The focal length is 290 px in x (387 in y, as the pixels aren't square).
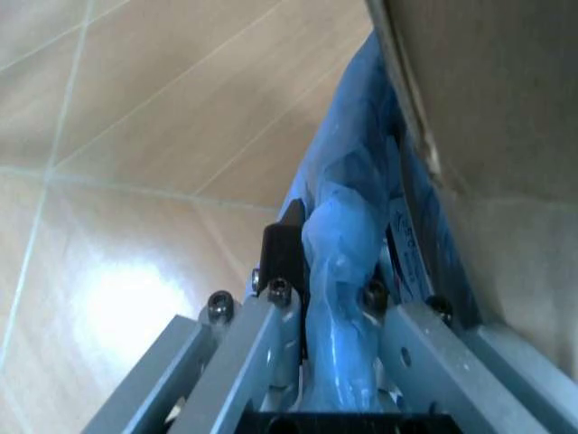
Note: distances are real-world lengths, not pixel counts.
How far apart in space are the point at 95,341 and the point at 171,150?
0.205m

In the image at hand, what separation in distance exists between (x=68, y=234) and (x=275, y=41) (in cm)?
37.8

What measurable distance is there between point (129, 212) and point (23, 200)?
0.123m

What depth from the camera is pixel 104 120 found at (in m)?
0.402

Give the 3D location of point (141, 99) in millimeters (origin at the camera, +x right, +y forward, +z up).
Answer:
(-209, 420, 129)

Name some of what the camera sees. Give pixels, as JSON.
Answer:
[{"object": "cardboard", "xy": [489, 109]}, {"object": "blue bag", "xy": [348, 198]}]

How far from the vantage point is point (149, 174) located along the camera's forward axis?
0.400m

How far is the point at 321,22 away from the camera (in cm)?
53.0

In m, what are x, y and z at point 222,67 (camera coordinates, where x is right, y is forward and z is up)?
(-0.100, 0.462, 0.181)

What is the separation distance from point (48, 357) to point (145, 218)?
0.517ft

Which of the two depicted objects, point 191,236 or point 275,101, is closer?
point 191,236

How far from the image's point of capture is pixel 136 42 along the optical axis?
437 mm

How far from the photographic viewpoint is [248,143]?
444mm

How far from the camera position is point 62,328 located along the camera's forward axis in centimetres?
33.9

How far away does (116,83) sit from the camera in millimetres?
417

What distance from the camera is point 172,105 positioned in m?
0.429

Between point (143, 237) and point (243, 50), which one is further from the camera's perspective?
point (243, 50)
